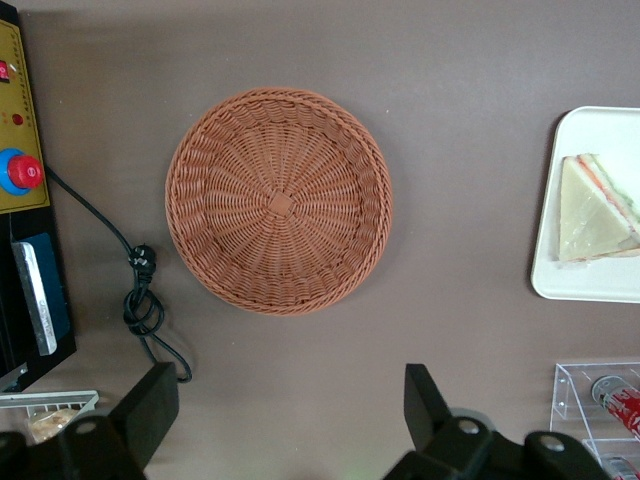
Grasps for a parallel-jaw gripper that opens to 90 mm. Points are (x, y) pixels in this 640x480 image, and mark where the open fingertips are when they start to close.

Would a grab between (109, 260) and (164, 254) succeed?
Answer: No

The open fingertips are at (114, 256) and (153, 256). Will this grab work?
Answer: No

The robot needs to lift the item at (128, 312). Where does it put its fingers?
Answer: [[122, 289], [159, 287]]

